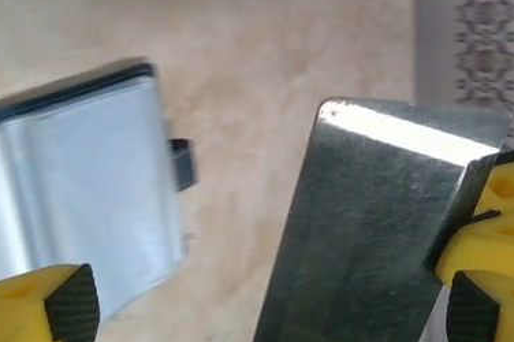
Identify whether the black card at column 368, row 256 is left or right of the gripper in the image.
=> Right, no doubt.
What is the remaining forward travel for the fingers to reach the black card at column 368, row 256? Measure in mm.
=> 28 mm forward.
